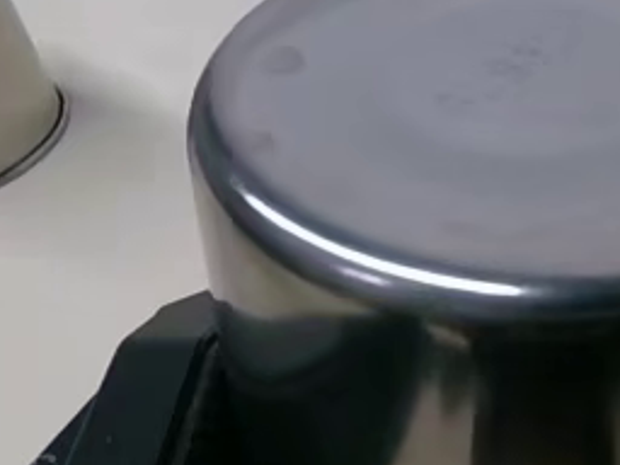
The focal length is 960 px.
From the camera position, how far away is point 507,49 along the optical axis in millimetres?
73

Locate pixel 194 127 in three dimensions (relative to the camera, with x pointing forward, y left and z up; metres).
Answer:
(0.070, 0.008, 0.008)

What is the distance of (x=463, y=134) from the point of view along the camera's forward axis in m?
0.066

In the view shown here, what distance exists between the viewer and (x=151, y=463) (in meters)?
0.066

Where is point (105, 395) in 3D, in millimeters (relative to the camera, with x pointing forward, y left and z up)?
(72, 15, -12)

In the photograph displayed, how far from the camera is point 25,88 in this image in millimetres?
226

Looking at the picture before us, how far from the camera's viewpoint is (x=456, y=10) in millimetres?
77

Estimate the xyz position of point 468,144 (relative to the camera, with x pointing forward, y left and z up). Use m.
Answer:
(0.065, -0.011, 0.006)

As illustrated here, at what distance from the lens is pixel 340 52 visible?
0.074 m

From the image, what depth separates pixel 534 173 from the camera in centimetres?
6.2

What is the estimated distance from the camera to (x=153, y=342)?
77mm

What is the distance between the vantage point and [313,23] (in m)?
0.078
